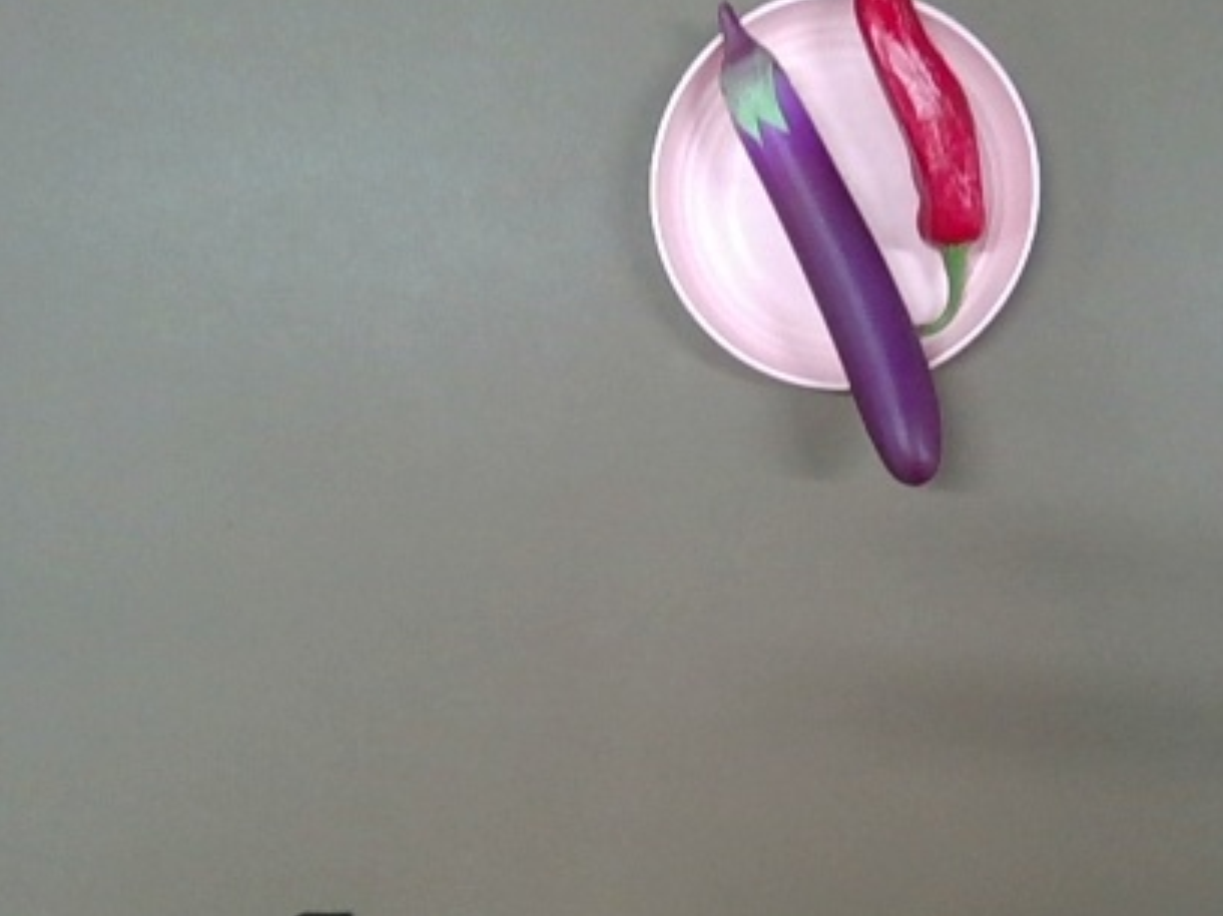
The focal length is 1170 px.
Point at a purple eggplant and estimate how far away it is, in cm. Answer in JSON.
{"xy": [842, 262], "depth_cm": 56.9}
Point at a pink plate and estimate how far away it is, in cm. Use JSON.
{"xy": [722, 241], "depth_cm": 61.1}
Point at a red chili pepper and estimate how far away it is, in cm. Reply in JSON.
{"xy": [918, 76], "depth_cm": 55.6}
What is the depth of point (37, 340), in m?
0.62
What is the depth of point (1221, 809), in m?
0.68
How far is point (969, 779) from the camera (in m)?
0.67
